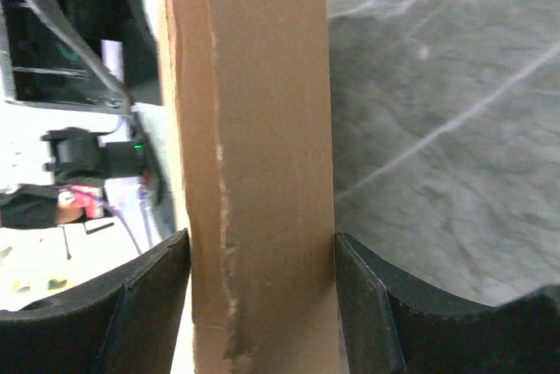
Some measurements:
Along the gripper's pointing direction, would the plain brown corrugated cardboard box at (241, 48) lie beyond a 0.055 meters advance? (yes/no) No
